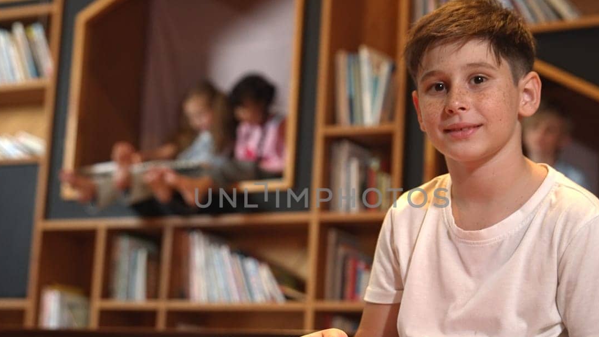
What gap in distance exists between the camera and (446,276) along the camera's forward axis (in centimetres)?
122

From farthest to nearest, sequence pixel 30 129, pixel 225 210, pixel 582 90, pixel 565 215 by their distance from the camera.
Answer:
pixel 30 129 > pixel 225 210 > pixel 582 90 > pixel 565 215

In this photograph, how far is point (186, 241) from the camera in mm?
3662

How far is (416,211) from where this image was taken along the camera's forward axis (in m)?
1.32

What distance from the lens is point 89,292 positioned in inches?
162

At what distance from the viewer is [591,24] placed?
10.1 feet

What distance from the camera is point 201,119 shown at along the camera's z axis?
3932mm

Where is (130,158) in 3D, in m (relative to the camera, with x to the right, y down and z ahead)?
(-0.67, -0.04, 3.70)

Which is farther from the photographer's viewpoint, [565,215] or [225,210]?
[225,210]

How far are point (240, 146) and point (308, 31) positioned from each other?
0.54m

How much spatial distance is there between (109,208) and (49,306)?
471 millimetres

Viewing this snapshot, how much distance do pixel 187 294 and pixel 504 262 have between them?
2559 millimetres

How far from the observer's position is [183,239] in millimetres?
3665

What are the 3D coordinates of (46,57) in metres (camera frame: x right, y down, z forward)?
(-1.11, -0.49, 4.15)

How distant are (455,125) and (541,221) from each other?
0.16m

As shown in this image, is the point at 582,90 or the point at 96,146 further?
the point at 96,146

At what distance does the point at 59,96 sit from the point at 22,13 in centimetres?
43

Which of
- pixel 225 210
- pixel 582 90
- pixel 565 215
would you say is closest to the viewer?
pixel 565 215

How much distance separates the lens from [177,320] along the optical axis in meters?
3.63

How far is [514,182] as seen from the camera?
1.23 metres

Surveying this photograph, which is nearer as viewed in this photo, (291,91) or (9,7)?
(291,91)

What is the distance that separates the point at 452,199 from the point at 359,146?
2207mm

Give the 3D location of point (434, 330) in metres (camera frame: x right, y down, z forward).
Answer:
(0.18, 0.21, 1.20)
